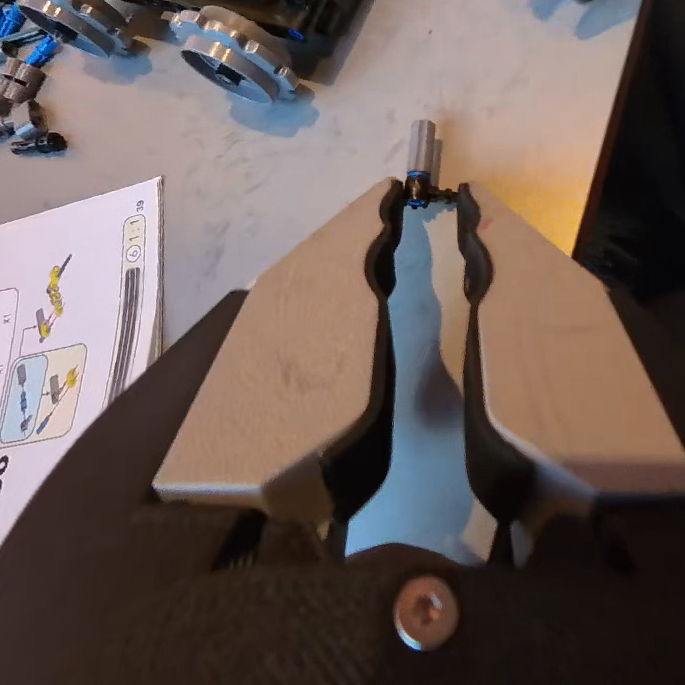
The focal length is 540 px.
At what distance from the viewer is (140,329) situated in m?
0.189

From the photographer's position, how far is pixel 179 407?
8.2 centimetres

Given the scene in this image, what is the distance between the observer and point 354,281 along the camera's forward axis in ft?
0.317

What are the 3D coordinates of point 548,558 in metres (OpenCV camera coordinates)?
(0.022, 0.022, 0.060)

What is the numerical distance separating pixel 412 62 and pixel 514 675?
6.24 inches

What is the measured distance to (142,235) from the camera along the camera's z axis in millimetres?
196

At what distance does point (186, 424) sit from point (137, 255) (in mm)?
132

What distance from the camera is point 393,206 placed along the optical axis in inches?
4.64

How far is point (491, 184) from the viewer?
0.143m

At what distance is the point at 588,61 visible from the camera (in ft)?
0.433

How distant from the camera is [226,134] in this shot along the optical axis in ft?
0.610

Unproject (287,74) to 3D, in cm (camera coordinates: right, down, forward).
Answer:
(-1.6, -8.0, 15.2)

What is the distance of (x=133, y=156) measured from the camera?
8.01 inches

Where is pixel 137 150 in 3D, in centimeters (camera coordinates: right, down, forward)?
(-7.4, -7.3, 20.3)
